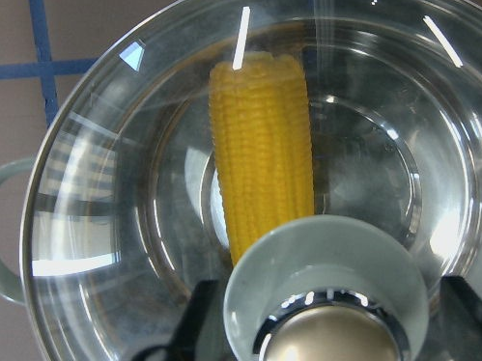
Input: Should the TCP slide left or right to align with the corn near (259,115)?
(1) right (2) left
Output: 2
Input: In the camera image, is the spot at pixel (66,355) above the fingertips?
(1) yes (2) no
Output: 2
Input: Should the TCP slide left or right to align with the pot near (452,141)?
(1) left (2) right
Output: 2
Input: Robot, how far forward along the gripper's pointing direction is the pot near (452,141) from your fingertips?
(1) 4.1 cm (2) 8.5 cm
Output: 2
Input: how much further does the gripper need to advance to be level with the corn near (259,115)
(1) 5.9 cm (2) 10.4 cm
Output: 1
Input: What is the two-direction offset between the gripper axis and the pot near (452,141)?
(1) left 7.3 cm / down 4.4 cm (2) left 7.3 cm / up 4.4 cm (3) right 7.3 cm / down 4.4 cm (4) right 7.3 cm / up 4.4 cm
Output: 4
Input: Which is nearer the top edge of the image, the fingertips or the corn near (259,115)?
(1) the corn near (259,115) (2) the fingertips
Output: 1
